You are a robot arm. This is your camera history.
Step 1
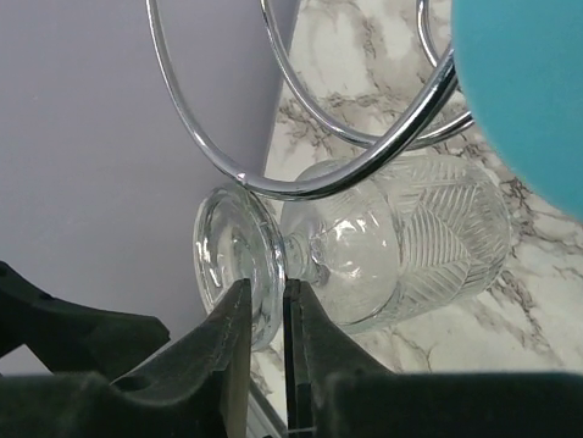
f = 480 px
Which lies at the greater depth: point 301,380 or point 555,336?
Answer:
point 555,336
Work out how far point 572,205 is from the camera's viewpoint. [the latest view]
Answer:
around 6.2 cm
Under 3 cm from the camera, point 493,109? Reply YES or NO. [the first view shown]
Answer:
NO
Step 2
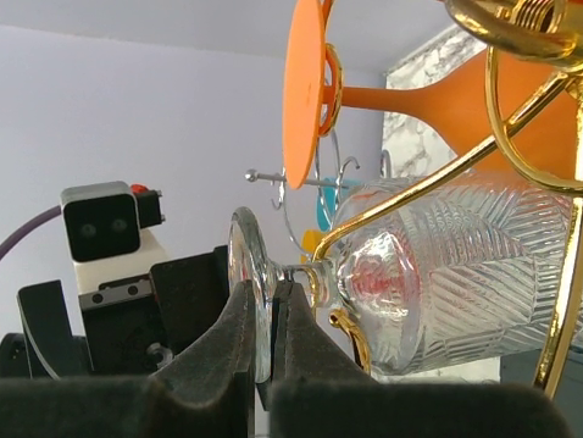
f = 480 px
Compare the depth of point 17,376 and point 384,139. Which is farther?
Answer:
point 384,139
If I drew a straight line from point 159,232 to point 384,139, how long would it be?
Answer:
around 45.9 cm
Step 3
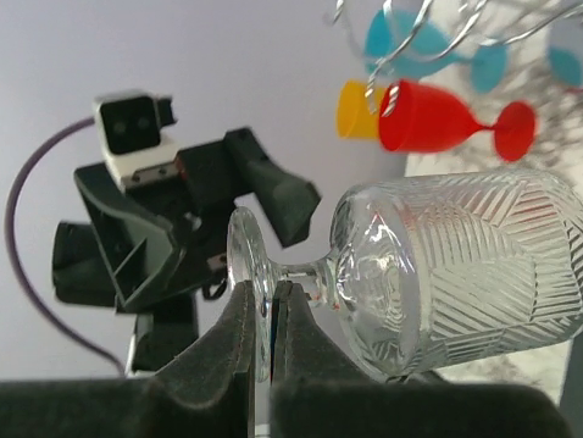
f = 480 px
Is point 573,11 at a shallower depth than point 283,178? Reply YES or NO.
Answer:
NO
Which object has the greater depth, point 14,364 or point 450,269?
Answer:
point 14,364
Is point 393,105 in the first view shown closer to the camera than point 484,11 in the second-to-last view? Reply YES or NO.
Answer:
NO
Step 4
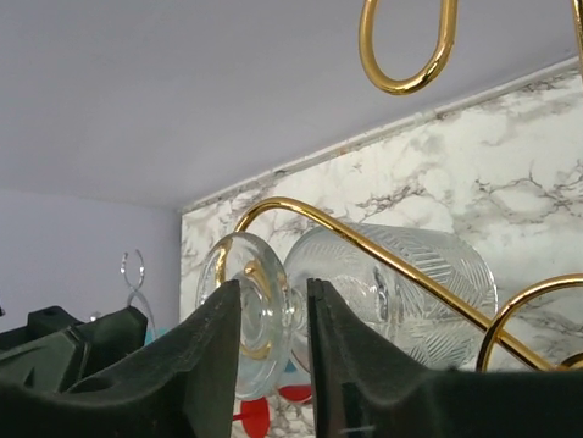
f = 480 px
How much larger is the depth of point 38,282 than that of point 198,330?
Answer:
around 74.1 cm
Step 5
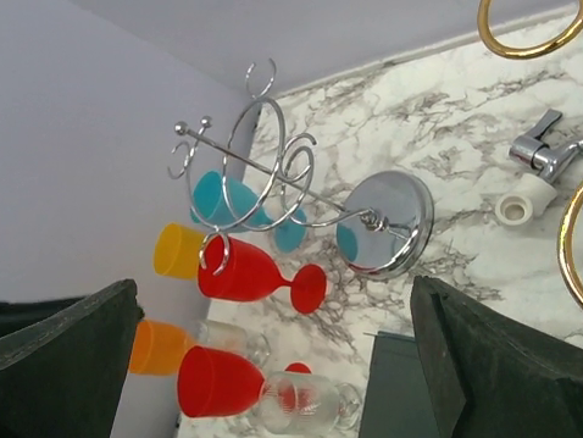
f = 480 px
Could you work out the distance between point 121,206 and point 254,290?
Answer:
around 36.1 cm
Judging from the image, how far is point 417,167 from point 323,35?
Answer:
around 26.6 cm
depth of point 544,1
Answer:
around 55.4 cm
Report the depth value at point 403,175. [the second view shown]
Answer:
around 83.3 cm
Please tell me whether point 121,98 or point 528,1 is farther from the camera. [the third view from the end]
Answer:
point 528,1
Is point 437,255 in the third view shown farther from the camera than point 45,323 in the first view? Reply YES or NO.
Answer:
NO
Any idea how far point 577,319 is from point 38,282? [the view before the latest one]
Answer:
around 82.3 cm
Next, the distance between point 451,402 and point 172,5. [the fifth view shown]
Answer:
around 77.2 cm
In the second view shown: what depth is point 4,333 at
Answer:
around 81.7 cm
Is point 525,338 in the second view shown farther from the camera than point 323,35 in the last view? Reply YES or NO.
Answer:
NO
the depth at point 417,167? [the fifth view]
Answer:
around 63.2 cm
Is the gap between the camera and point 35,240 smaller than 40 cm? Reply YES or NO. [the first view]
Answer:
NO
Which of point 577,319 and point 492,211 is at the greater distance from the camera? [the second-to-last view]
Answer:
point 492,211
